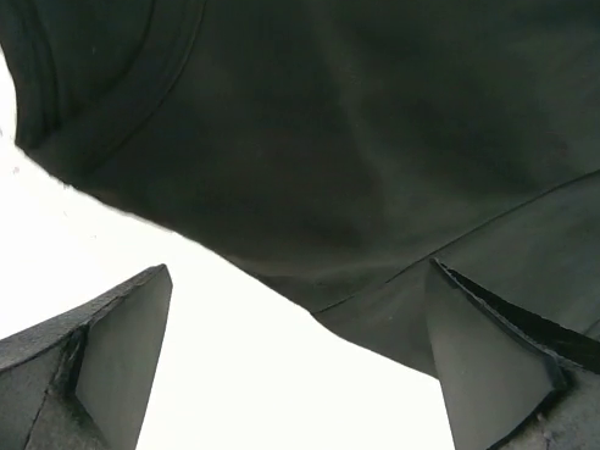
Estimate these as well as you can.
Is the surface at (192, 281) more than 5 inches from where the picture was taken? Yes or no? yes
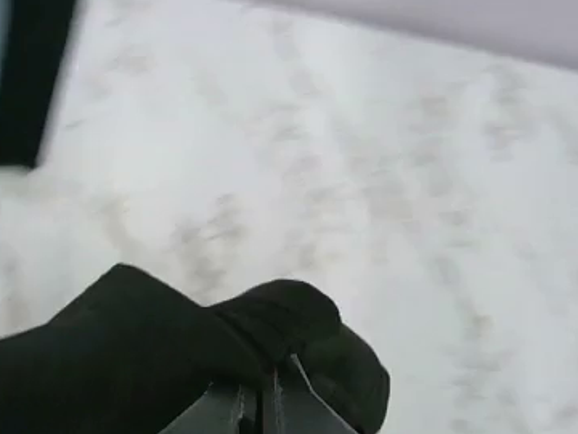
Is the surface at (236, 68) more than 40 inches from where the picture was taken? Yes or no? no
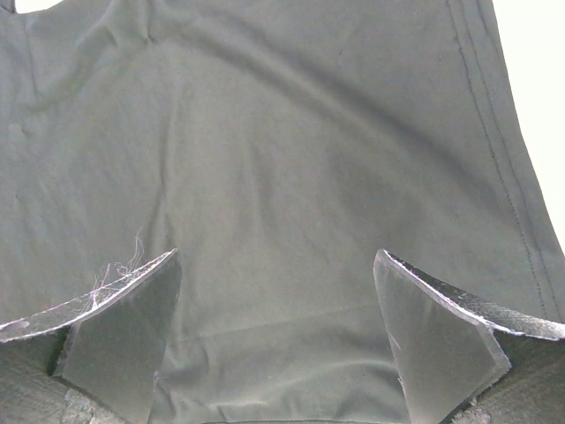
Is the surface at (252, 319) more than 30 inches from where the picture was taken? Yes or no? no
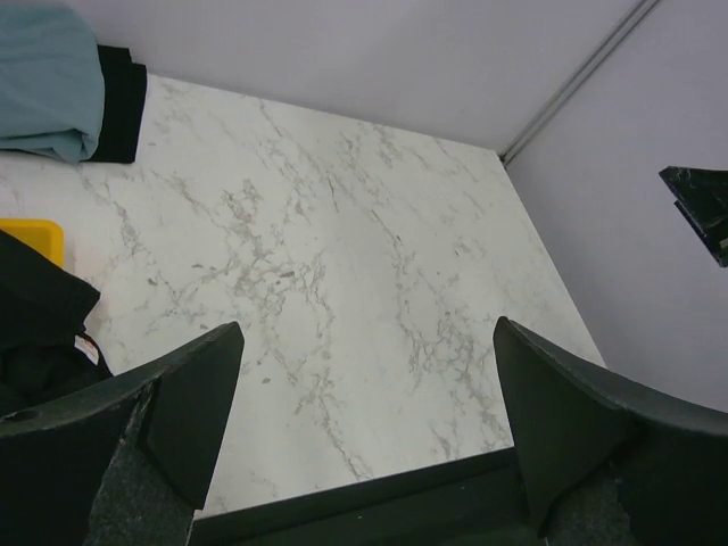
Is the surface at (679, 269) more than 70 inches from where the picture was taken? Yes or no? no
